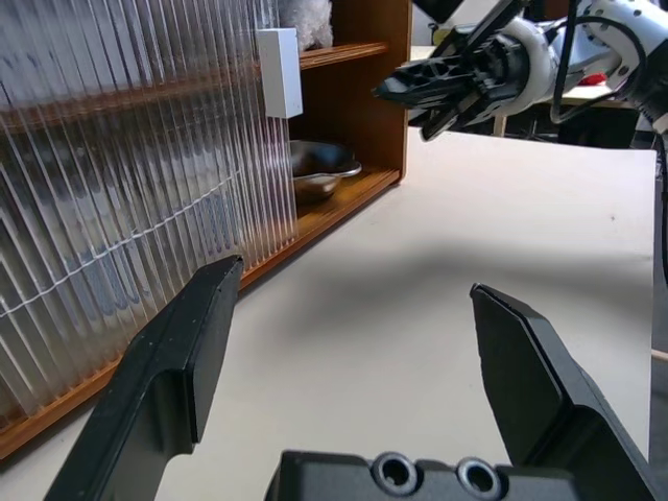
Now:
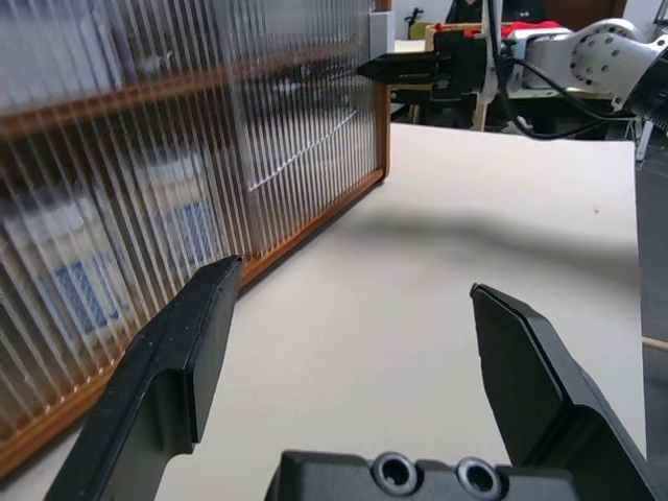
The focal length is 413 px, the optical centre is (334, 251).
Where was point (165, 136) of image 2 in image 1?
[179, 130]
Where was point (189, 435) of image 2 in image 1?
on the gripper
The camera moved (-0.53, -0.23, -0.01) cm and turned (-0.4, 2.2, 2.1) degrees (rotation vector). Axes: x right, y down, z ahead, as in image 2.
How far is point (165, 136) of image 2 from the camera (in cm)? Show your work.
Match in image 1: (179, 130)
Lens distortion: small
Without the rotation = (179, 130) rotated by (0.4, -2.2, -2.1) degrees = (156, 131)
Disparity in x = 156 − 165 = -9 px, too small to triangulate
Depth ≈ 23.7 cm
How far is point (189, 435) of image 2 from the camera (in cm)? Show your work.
Match in image 1: it moves with the camera, so can't triangulate
Depth ≈ 7.4 cm
